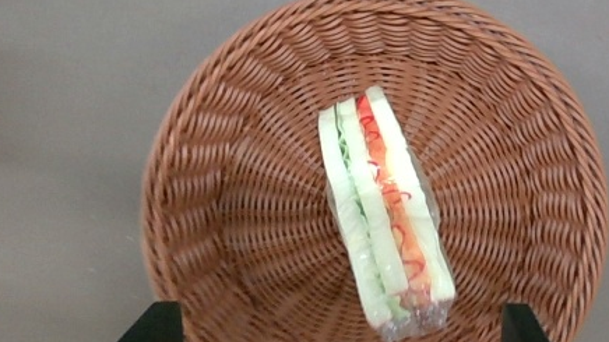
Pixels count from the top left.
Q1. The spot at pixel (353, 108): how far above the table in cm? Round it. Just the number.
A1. 5

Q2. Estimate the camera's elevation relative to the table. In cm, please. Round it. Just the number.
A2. 39

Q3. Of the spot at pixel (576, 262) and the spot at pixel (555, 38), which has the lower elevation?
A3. spot at pixel (555, 38)

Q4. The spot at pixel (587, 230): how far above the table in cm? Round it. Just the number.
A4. 6

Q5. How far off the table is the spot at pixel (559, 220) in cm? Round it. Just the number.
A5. 3

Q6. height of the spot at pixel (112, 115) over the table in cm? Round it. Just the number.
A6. 0

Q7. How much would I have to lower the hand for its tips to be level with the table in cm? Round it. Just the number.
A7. 23

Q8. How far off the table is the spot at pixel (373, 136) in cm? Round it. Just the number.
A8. 7

